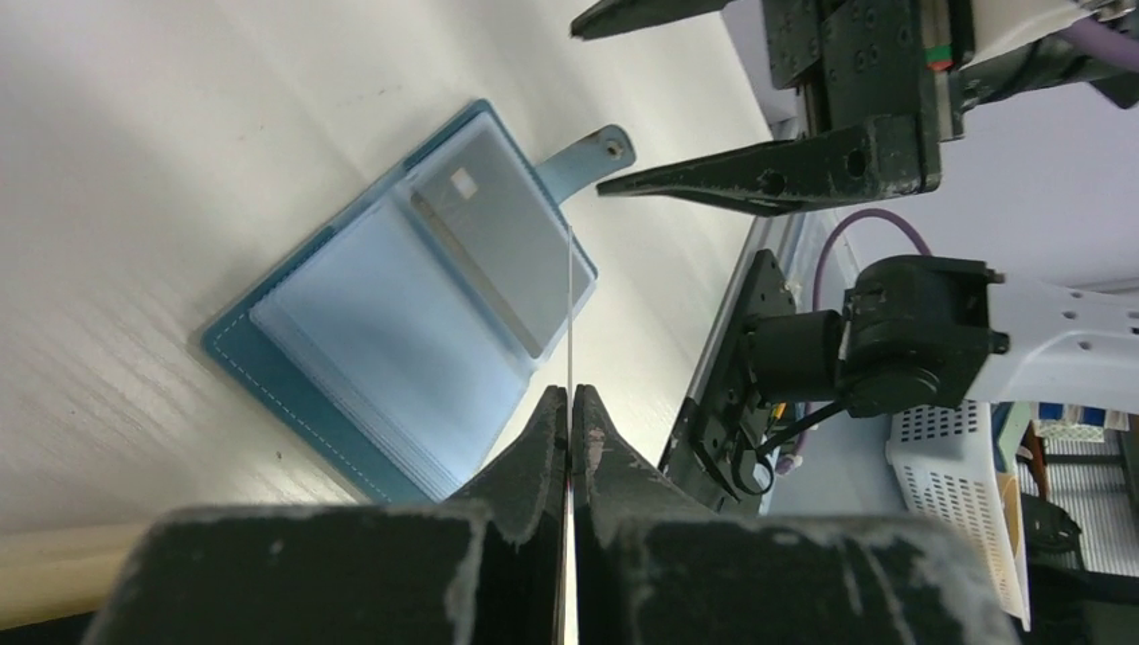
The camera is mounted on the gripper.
Considering the gripper fingers open to 0.2 m, is the open blue squarish card holder @ (363,336) too wide to fit between them? Return a boolean.
False
Which way sideways should the open blue squarish card holder @ (363,336) move so that it sits halfway across the photo horizontally?
Right.
